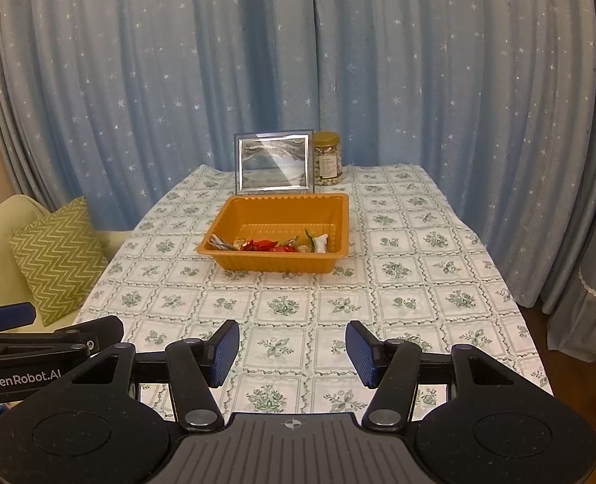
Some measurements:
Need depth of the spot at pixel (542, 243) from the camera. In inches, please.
Approx. 44.1 in
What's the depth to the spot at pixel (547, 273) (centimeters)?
Approx. 114.7 cm
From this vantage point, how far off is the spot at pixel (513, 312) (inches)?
Approx. 16.7 in
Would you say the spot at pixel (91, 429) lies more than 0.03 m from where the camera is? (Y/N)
Y
